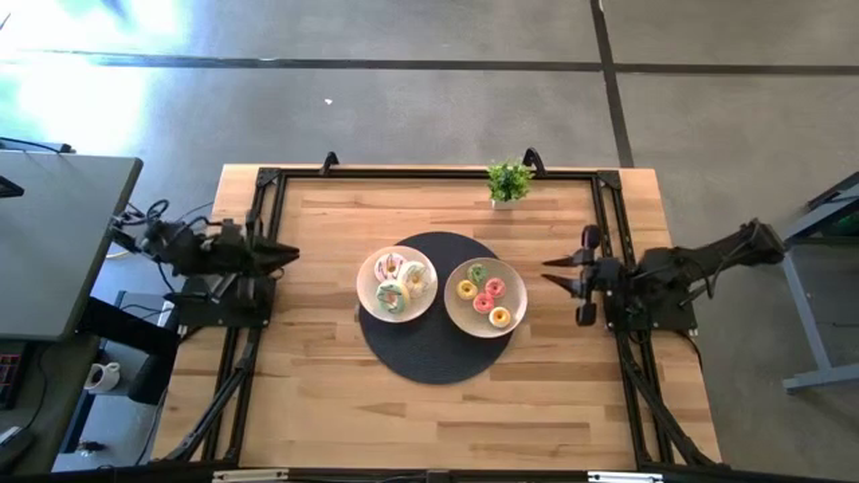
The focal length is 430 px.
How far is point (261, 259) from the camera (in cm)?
75.5
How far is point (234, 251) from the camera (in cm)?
71.6
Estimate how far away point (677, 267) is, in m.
0.709
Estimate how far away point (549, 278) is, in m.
0.807
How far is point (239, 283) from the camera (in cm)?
72.9
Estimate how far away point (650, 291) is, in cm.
77.9
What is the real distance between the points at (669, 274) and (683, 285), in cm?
8.7
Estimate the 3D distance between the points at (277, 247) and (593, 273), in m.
0.594
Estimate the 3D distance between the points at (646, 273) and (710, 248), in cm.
18.4
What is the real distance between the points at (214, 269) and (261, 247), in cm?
8.6
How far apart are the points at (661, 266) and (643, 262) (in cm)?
3.1
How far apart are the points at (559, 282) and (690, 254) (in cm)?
25.2
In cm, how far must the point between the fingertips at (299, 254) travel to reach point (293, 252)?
1.3
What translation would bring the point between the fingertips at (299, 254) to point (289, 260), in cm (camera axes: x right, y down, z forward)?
-1.6, 1.2, -1.1
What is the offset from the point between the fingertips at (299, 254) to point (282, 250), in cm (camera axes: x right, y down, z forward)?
-3.0, -0.8, -0.8
